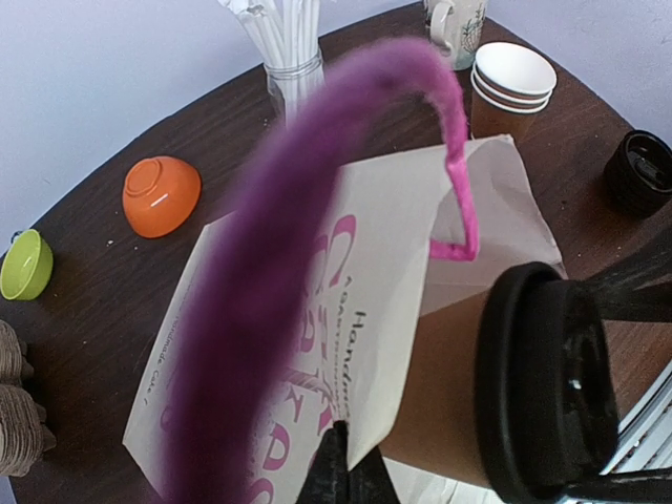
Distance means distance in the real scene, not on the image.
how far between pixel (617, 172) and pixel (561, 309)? Roughly 355 mm
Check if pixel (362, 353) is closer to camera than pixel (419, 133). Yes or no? Yes
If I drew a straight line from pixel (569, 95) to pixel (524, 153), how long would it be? Roughly 172 mm
